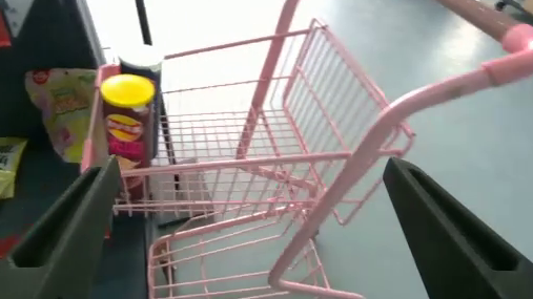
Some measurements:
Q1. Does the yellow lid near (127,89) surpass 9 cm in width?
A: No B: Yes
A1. A

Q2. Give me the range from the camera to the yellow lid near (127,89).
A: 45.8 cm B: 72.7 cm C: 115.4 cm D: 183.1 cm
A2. A

